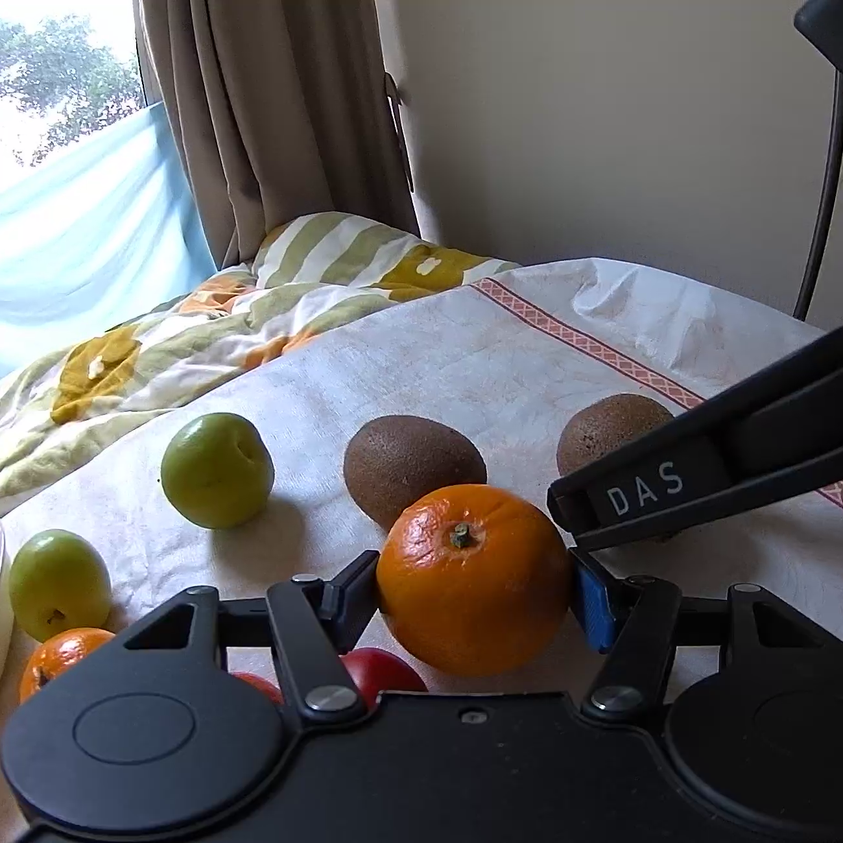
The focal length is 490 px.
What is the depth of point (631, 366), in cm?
27.2
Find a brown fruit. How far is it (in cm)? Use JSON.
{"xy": [400, 458], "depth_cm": 18.2}
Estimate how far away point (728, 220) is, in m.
0.607
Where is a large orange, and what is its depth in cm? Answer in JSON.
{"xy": [472, 569], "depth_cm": 11.6}
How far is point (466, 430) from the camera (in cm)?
24.3
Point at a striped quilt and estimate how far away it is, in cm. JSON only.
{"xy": [327, 270], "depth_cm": 95.8}
